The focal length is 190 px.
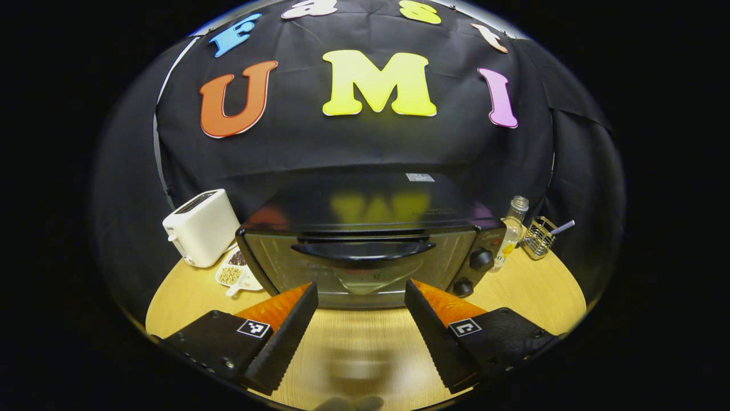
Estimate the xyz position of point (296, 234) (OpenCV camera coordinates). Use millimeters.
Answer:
(-67, 29, 171)

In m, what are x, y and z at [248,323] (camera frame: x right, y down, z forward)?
(-0.060, 0.067, 0.062)

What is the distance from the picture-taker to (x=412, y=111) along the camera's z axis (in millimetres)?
451

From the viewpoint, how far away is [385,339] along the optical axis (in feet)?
0.673

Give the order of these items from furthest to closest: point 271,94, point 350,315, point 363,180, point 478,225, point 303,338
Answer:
1. point 271,94
2. point 363,180
3. point 350,315
4. point 303,338
5. point 478,225

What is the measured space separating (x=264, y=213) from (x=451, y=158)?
53.9 centimetres

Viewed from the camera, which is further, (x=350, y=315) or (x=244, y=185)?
(x=244, y=185)

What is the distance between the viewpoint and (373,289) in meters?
0.220

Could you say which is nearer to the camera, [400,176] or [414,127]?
[400,176]

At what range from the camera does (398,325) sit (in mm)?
229

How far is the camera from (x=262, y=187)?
50.3 cm

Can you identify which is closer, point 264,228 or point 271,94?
point 264,228

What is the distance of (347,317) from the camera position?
0.818 feet

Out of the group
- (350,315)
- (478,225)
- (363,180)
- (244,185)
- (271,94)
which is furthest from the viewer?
(244,185)

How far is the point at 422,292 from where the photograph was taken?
4.67 inches

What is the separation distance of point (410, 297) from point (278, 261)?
0.513 feet

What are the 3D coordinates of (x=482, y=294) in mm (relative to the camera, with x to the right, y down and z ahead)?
(227, 184, 256)

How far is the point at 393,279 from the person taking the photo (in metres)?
0.208

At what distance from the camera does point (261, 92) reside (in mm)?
386

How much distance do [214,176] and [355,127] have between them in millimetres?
506

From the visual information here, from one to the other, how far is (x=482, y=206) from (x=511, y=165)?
561 millimetres

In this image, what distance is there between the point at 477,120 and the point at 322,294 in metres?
0.690

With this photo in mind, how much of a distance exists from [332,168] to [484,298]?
1.695 feet
